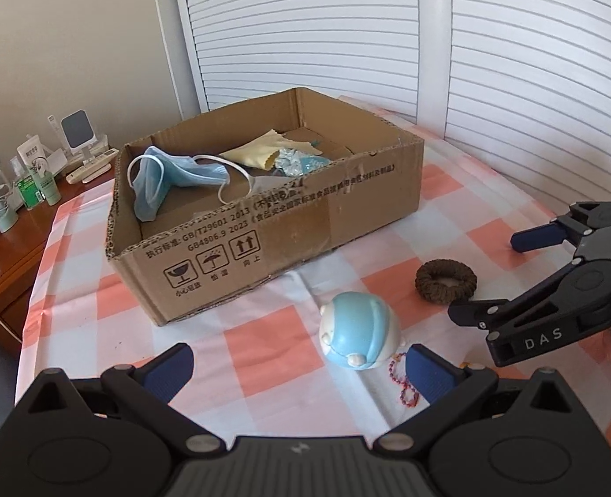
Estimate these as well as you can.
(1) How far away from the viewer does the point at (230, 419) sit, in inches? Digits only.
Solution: 7.0
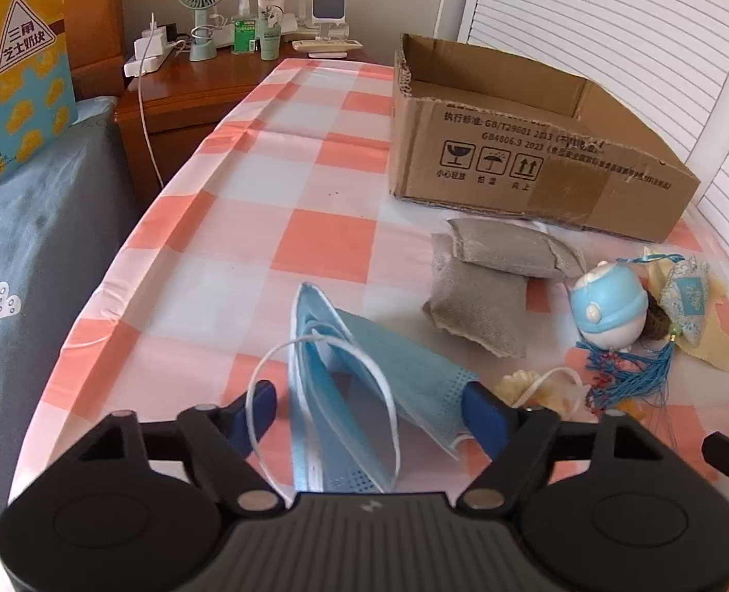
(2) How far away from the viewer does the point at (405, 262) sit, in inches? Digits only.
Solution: 8.9
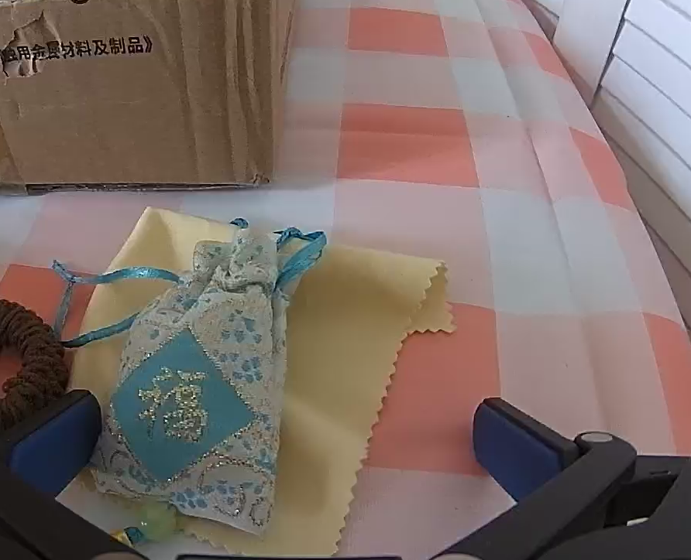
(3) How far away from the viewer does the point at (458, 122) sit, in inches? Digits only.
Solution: 9.9
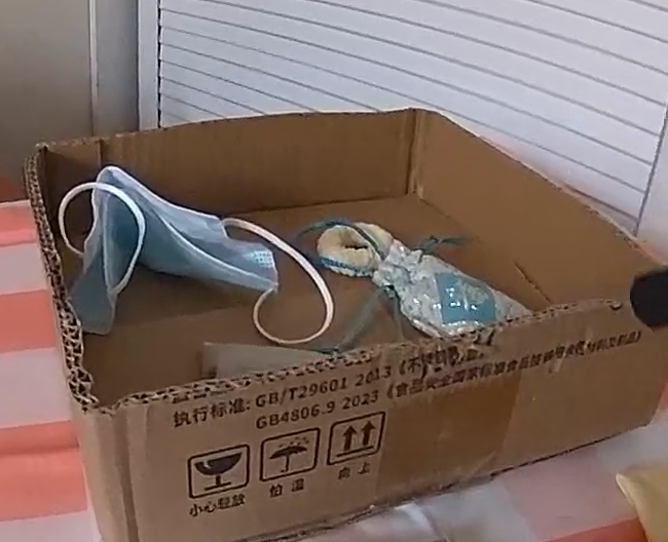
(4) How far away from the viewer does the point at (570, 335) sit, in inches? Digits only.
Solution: 10.9
